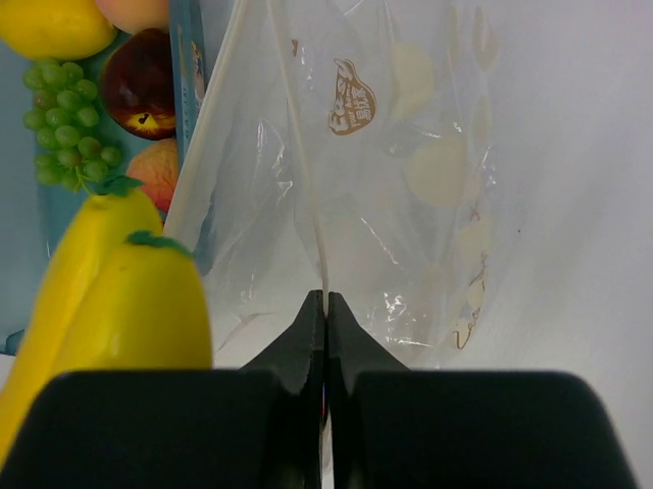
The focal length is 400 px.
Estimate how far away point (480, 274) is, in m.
0.316
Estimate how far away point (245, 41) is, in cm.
29.9
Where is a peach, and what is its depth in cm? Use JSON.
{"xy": [130, 15], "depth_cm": 31.8}
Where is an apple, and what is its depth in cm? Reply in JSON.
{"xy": [137, 84], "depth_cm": 30.2}
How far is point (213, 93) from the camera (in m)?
0.302
